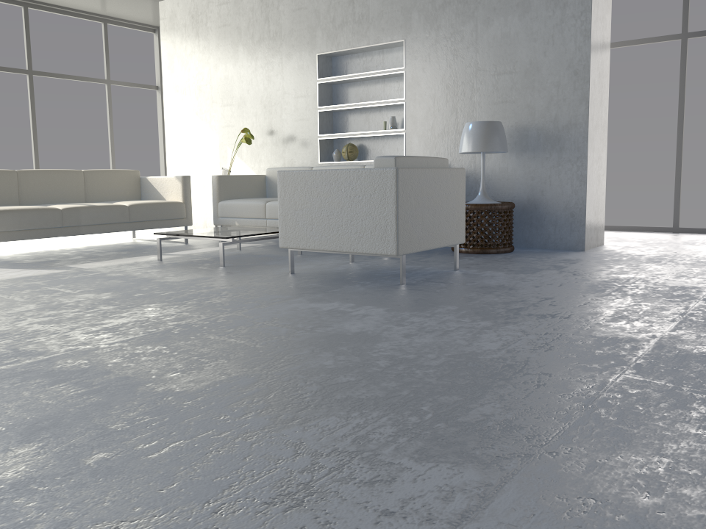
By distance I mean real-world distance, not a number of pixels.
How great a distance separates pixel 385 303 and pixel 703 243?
3408 millimetres

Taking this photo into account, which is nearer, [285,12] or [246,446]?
[246,446]

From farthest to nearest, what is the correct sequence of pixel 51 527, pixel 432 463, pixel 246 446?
pixel 246 446, pixel 432 463, pixel 51 527

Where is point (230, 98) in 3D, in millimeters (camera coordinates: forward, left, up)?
(6605, 1247, 1688)

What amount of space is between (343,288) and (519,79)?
99.1 inches

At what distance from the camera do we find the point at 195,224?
714 centimetres

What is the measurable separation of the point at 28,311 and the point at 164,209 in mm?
2783

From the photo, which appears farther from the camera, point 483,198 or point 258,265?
point 483,198

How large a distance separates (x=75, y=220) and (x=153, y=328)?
2.79 meters

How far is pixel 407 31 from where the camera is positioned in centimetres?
533

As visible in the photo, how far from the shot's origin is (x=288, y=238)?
366 cm

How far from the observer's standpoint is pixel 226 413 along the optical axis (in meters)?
1.53

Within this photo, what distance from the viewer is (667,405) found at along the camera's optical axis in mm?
1553

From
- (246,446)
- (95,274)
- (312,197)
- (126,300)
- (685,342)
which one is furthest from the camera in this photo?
(95,274)

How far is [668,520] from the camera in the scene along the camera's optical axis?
1.04m

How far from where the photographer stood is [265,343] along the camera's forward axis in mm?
2181

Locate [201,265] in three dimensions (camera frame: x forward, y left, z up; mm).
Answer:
(4200, 976, -7)

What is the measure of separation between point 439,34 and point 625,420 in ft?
14.1

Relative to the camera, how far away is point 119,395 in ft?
5.47

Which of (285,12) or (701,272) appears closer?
(701,272)

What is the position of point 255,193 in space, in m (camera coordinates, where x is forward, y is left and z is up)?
(6.03, 0.90, 0.66)

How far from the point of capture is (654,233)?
19.7 ft

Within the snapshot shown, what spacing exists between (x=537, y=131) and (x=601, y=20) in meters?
0.88
